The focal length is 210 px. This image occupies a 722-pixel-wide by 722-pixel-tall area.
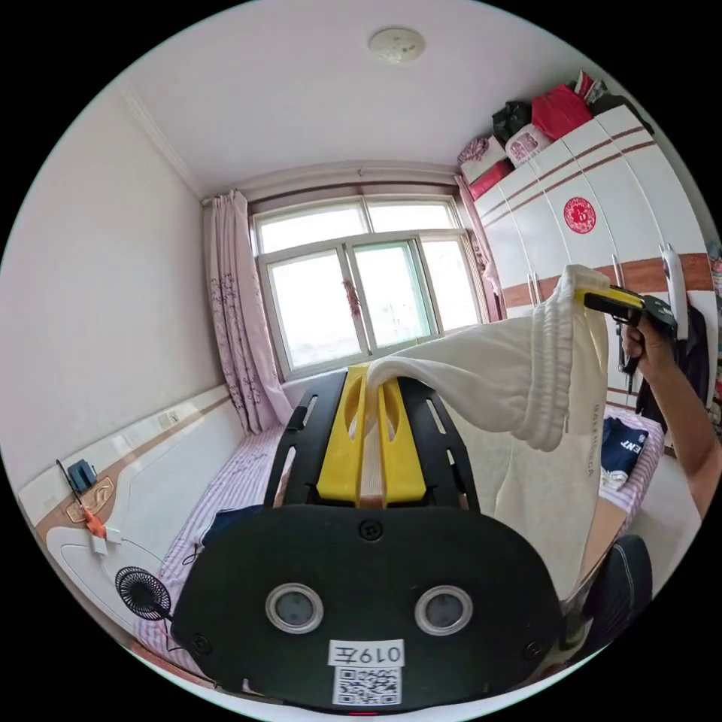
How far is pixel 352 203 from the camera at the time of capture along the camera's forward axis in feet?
7.12

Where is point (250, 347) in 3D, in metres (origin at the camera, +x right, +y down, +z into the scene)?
(-1.043, -0.178, 1.795)

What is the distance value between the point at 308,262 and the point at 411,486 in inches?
100.34

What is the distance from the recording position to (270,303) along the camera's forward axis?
2.12 metres

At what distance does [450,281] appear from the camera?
264.8 cm

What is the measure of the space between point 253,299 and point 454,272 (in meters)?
2.56

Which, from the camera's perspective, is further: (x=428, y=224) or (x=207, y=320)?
(x=428, y=224)

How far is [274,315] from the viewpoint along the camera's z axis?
2143mm

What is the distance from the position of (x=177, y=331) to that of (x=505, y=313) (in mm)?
3443

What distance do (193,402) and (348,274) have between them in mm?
1993

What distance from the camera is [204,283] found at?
1655 millimetres

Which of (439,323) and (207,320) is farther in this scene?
(439,323)

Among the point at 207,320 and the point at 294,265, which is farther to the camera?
the point at 294,265

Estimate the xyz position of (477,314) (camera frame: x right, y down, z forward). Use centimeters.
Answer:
(167.4, -75.9, 281.0)

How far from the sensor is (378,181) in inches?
76.64

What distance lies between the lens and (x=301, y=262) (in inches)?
86.02

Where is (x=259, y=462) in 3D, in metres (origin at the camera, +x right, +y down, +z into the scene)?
(-0.771, 0.711, 1.370)

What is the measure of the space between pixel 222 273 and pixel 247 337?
0.68 meters

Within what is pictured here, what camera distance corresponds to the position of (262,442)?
5.460 ft

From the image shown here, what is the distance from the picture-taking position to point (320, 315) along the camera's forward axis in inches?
91.09

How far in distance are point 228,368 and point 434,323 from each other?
240.4 centimetres
